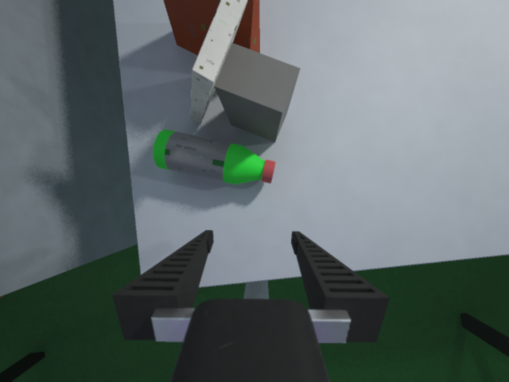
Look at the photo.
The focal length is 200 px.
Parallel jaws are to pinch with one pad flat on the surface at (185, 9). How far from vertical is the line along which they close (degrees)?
75 degrees
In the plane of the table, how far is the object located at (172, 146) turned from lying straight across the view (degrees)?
12 degrees
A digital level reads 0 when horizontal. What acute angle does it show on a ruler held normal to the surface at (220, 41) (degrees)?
68 degrees
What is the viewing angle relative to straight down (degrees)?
3 degrees
